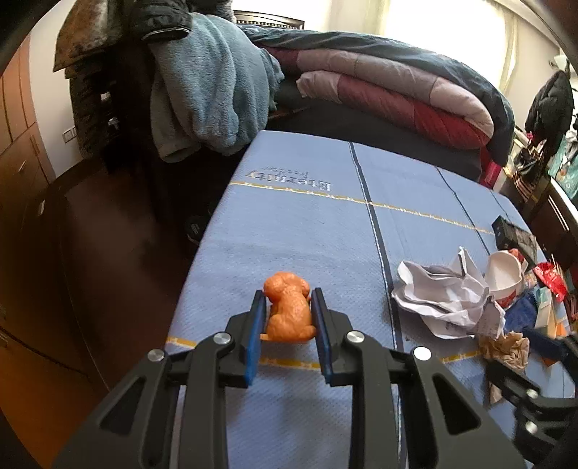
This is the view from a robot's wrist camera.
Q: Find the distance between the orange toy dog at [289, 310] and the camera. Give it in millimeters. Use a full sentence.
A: The orange toy dog at [289, 310] has a depth from the camera of 104 mm.
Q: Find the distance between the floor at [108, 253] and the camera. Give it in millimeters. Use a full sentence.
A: The floor at [108, 253] has a depth from the camera of 738 mm.
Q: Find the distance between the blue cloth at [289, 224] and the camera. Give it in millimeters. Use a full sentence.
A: The blue cloth at [289, 224] has a depth from the camera of 187 mm.
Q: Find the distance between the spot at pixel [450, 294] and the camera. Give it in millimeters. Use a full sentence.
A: The spot at pixel [450, 294] has a depth from the camera of 125 mm.
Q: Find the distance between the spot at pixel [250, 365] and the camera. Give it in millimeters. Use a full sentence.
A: The spot at pixel [250, 365] has a depth from the camera of 67 mm.
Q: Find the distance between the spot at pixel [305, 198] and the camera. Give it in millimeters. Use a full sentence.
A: The spot at pixel [305, 198] has a depth from the camera of 211 mm.
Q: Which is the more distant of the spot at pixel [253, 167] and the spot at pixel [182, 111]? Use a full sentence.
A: When the spot at pixel [253, 167] and the spot at pixel [182, 111] are compared by camera distance, the farther is the spot at pixel [182, 111].
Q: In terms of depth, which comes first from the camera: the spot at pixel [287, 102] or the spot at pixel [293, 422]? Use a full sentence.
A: Measured from the camera, the closer of the spot at pixel [287, 102] and the spot at pixel [293, 422] is the spot at pixel [293, 422].
